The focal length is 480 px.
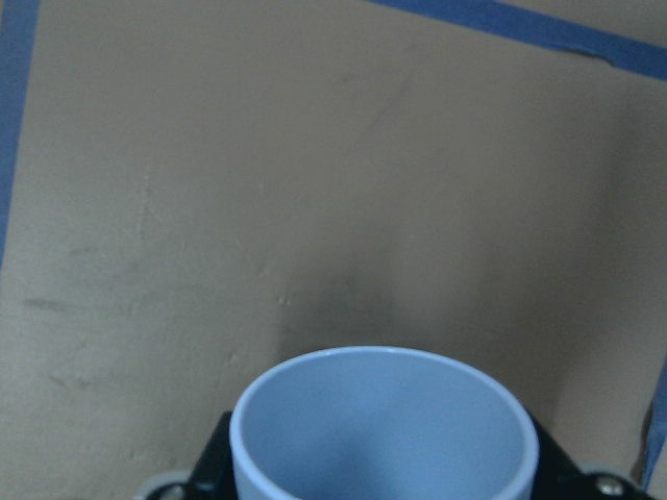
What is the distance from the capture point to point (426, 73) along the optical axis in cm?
15.4

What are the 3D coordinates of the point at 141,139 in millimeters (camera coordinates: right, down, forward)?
(-61, -35, 151)

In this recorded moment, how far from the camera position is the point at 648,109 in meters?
0.16

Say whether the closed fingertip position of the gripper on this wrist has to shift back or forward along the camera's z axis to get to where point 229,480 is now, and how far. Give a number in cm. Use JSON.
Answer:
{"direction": "back", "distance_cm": 5.2}

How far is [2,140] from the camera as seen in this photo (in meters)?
0.15

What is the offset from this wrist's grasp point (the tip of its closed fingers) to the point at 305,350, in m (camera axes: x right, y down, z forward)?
(-0.022, -0.024, 0.005)

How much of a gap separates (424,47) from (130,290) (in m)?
0.12

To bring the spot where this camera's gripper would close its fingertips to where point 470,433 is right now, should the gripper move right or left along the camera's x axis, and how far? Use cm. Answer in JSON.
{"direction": "right", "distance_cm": 2.6}

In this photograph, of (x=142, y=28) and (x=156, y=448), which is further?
(x=156, y=448)

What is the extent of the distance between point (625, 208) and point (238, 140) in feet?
0.44

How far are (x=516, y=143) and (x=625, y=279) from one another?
0.207 feet

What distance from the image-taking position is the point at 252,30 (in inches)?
5.86

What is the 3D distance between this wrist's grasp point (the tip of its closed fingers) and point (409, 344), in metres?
0.03

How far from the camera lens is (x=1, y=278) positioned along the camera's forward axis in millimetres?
155

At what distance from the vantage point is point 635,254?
0.17 meters

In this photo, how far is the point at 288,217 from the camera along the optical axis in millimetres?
158

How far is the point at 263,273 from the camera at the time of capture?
160mm

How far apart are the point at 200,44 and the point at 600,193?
140 millimetres

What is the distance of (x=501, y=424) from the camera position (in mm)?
132

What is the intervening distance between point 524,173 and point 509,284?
3.8 centimetres

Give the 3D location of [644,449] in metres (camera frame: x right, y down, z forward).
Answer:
(0.116, 0.074, 0.180)

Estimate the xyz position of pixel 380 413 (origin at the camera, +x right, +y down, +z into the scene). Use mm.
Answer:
(14, 51, 152)

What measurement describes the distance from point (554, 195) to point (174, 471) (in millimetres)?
162
